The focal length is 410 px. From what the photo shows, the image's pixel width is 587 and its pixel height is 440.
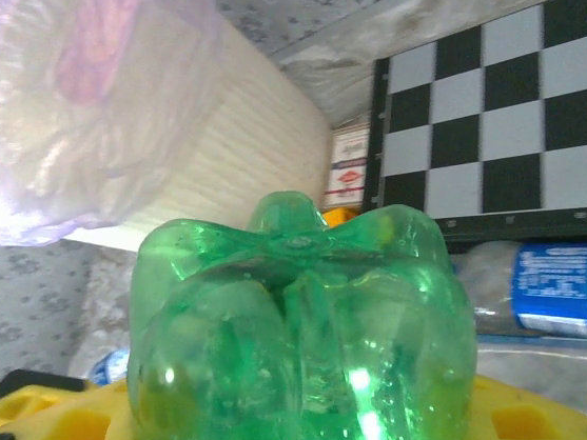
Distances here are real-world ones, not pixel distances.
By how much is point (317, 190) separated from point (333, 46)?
0.648 ft

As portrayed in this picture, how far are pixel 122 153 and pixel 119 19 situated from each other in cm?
7.8

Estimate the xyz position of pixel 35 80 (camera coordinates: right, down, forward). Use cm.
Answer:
(-13.3, -7.2, 21.4)

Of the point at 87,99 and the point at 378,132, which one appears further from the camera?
the point at 378,132

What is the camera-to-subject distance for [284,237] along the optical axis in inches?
2.93

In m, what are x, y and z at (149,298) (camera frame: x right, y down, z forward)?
(-0.023, 0.013, 0.066)

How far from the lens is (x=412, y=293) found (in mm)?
60

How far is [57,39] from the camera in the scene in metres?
0.22

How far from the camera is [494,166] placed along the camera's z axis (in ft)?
0.95

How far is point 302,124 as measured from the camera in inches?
15.74

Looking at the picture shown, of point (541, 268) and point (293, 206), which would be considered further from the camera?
point (541, 268)

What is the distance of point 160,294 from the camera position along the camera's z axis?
2.55 inches

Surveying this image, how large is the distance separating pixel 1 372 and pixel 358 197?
0.66 metres

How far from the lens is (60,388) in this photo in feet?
0.52

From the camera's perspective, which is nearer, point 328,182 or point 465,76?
point 465,76

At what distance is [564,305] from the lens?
0.22 meters

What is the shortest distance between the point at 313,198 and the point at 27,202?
0.24m

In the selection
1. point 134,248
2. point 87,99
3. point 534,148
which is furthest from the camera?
point 134,248

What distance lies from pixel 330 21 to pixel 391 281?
544 millimetres

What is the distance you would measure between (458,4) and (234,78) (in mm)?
240

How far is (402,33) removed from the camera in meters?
0.43

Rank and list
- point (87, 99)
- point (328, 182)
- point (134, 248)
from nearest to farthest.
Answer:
point (87, 99) → point (134, 248) → point (328, 182)

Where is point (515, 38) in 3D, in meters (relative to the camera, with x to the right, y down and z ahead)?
(0.166, -0.136, 0.307)
